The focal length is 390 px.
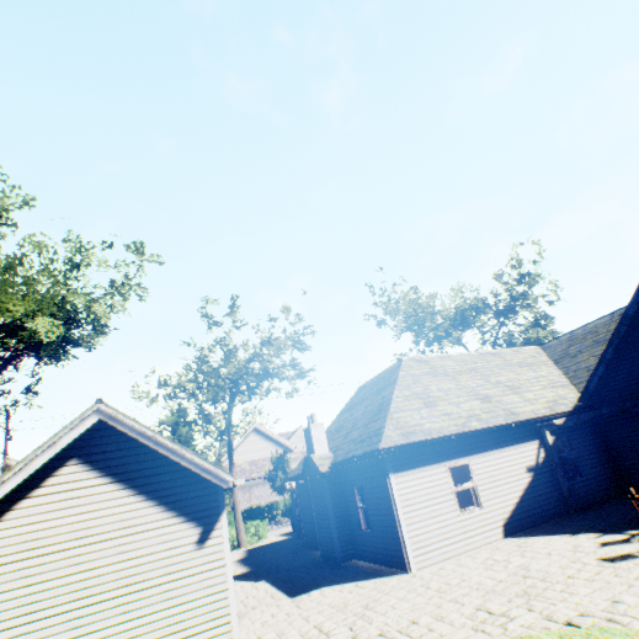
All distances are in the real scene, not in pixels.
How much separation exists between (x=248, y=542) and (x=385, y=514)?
61.2 ft

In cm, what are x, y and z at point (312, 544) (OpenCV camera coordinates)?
(-28, 1084, 1833)

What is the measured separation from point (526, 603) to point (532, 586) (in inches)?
36.4

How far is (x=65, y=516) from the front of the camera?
8.90m

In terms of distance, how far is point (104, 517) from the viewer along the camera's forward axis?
909 centimetres

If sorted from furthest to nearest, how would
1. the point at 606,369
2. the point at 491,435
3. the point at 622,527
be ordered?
the point at 606,369 → the point at 491,435 → the point at 622,527

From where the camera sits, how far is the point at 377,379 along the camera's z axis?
21088 mm

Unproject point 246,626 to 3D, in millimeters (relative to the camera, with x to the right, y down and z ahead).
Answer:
(-1745, 7576, 9463)

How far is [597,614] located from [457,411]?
337 inches

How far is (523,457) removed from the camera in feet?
44.1

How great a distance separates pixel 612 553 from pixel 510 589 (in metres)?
2.77

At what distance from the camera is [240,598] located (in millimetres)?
12228

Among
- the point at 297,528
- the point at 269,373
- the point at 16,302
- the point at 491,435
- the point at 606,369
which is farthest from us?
the point at 269,373

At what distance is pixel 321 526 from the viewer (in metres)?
15.4

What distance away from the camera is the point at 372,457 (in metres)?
11.8

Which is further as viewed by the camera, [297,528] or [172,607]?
[297,528]

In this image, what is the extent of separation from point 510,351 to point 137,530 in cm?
2016

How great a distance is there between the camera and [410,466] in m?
11.9

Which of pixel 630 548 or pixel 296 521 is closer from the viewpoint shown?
pixel 630 548

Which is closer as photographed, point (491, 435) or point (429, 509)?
point (429, 509)

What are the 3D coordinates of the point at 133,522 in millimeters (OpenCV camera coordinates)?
(-4235, 4736, 9208)

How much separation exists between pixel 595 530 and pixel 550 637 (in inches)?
261

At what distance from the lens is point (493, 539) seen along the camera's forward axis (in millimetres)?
11738
